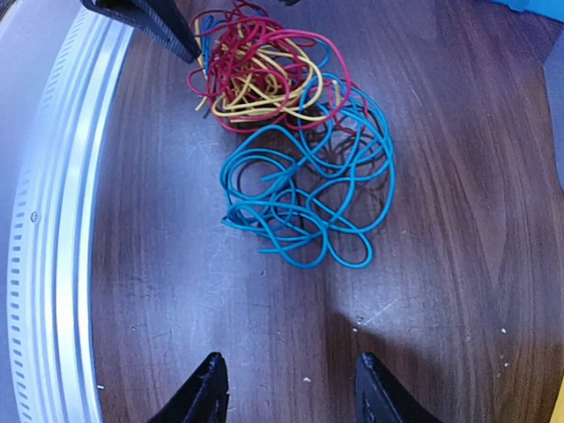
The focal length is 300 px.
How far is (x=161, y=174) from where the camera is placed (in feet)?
0.630

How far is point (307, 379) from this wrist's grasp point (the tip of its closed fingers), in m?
0.068

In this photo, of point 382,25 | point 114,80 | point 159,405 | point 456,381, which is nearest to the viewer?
point 456,381

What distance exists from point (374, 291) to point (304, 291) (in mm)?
39

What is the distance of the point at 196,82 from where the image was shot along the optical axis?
20.7cm

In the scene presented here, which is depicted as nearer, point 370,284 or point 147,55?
point 370,284

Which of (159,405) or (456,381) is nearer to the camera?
(456,381)

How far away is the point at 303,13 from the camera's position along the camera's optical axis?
0.210 meters

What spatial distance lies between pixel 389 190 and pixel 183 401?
0.146 metres

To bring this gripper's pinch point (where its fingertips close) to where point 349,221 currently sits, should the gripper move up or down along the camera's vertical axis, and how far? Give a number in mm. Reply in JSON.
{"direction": "up", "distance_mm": 48}

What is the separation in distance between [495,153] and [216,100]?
18.2 cm

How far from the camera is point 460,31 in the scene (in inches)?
7.27

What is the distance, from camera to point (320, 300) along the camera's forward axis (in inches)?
6.18

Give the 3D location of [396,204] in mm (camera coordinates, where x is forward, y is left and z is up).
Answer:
(163, -62, 3)

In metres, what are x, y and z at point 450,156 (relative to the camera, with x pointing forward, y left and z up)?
(0.164, -0.101, 0.033)

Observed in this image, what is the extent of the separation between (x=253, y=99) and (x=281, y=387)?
16.4cm

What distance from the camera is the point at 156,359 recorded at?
0.162 m

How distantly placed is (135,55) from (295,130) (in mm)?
182

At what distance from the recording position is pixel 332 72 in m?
0.190

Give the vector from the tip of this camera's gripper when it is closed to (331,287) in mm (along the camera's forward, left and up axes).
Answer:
(66, -23, 12)

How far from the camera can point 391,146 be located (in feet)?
0.548

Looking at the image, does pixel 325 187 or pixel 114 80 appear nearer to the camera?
pixel 325 187

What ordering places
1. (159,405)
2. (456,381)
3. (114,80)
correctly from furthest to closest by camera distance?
1. (114,80)
2. (159,405)
3. (456,381)

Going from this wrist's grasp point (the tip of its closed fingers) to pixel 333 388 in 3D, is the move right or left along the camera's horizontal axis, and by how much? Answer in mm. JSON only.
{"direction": "right", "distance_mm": 24}

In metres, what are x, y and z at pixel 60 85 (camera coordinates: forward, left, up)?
(0.244, 0.249, 0.136)

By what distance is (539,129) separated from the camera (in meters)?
0.156

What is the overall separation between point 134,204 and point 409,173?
0.181m
